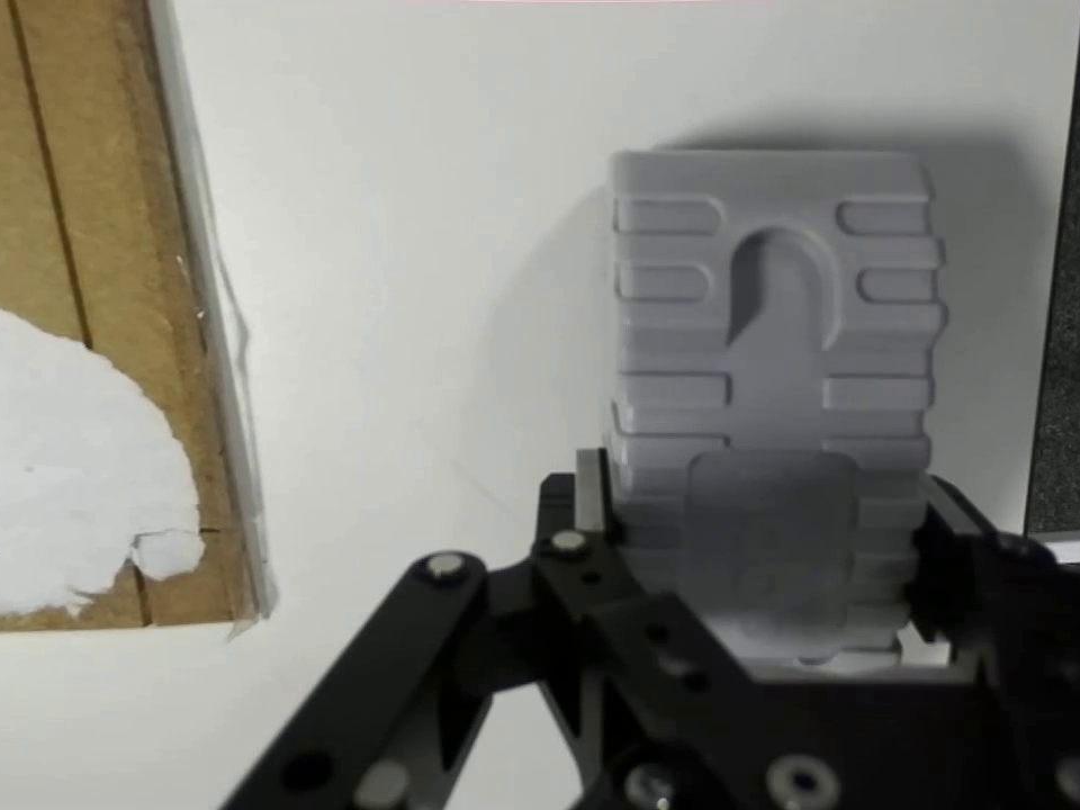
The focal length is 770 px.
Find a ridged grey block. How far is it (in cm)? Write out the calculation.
Pixel: (776, 249)
Endpoints: (612, 408), (924, 411)
Apparent size = √((924 - 612)² + (411 - 408)²) = 312 px
Physical size ≈ 5.5 cm
Depth = focal length × physical size / apparent size = 770 × 5.5 / 312 = 13.6 cm
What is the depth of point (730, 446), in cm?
13.7
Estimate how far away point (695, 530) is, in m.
0.140
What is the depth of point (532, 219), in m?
0.173
